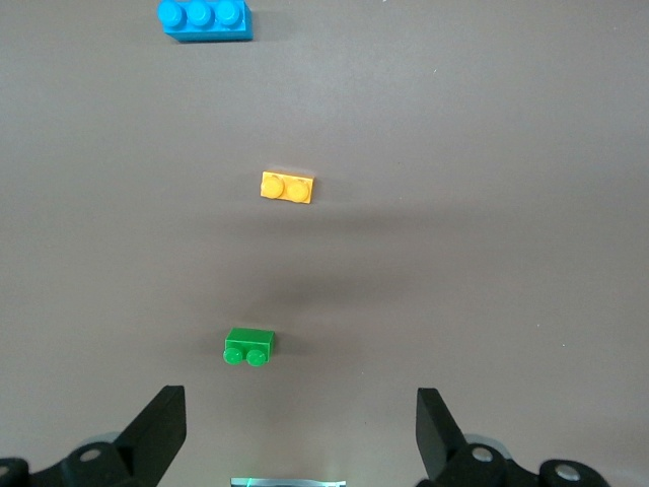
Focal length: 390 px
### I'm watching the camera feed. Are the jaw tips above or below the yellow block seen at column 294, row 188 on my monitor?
below

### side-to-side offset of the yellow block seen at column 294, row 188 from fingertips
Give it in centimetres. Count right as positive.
-3.1

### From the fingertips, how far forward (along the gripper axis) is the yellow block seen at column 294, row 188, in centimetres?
32.8

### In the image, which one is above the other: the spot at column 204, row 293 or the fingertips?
the spot at column 204, row 293

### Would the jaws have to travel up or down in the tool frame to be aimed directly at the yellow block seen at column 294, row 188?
up

